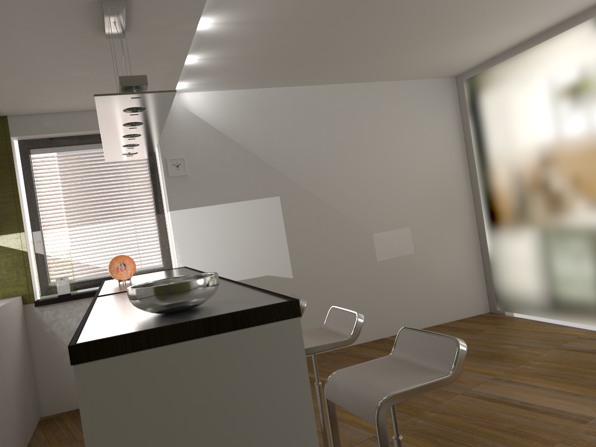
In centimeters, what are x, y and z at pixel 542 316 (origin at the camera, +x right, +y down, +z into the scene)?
(246, 94, 521)

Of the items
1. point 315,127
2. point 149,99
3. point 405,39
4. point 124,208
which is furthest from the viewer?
point 315,127

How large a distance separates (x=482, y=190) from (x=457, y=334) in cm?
167

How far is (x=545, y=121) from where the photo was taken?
4823 millimetres

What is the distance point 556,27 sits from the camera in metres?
4.59

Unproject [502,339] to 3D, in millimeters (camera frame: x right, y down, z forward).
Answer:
(1903, 1083, 4815)

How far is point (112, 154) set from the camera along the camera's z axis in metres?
3.39

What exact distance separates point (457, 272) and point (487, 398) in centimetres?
251

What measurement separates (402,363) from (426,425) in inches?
53.8

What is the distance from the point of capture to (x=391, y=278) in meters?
5.59

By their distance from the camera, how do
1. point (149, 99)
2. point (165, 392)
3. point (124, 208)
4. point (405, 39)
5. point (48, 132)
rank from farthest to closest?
point (124, 208) > point (48, 132) > point (405, 39) > point (149, 99) > point (165, 392)

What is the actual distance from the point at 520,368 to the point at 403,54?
289 centimetres

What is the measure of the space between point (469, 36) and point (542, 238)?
207 cm

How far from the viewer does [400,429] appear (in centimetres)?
320

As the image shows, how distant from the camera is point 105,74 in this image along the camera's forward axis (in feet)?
12.6

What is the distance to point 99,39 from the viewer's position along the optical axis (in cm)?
320

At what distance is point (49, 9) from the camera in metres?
2.71

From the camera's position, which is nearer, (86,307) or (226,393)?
(226,393)

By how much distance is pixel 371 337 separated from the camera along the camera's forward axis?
5.48 meters

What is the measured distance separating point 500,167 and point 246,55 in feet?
9.77

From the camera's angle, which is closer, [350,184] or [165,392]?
[165,392]

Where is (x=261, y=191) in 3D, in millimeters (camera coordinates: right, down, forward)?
(-363, -323, 5157)

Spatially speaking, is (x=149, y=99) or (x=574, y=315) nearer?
(x=149, y=99)
